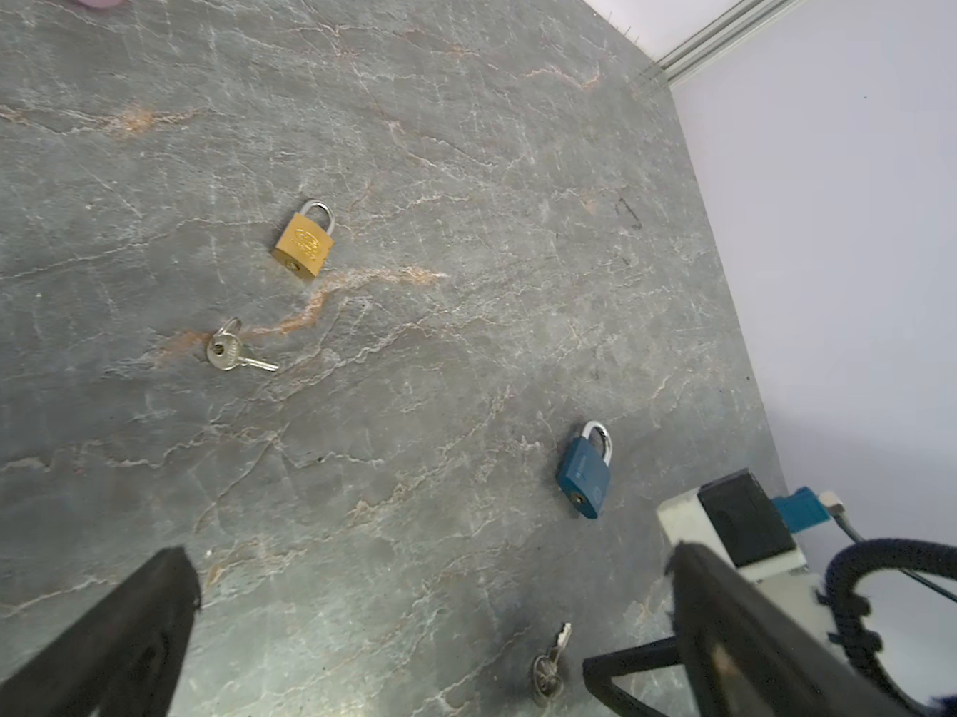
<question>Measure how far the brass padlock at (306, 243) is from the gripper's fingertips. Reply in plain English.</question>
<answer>roughly 0.182 m</answer>
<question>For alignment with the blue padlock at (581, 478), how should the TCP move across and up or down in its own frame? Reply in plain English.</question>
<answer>You'd move 0.108 m to the right and 0.151 m down.</answer>
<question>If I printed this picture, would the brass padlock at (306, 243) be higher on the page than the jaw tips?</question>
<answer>Yep.</answer>
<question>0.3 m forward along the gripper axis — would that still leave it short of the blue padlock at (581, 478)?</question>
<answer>Nope</answer>
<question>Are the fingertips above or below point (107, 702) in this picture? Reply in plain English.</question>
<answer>In the picture, the fingertips are above point (107, 702).</answer>
